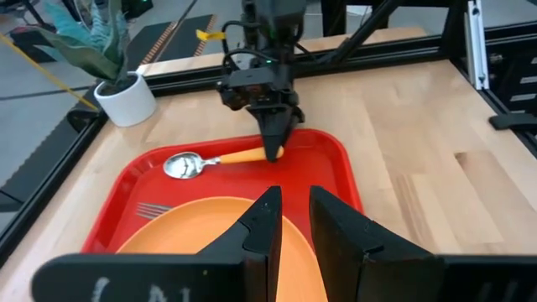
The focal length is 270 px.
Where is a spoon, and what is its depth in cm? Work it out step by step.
Location: (185, 164)
Endpoints: (163, 166), (250, 161)
Size in pixels = sqrt((250 - 163)**2 + (166 - 161)**2) = 87 px
True size ~ 14.3 cm
Depth = focal length * true size / size in pixels = 270 * 14.3 / 87 = 44.4 cm
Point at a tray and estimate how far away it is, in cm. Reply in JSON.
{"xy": [314, 164], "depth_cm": 40.3}
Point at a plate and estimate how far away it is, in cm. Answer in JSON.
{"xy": [185, 229], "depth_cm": 34.0}
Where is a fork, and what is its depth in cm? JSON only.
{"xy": [149, 210], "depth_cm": 39.3}
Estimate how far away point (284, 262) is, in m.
0.295
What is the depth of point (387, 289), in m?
0.048
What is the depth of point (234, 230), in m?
0.069
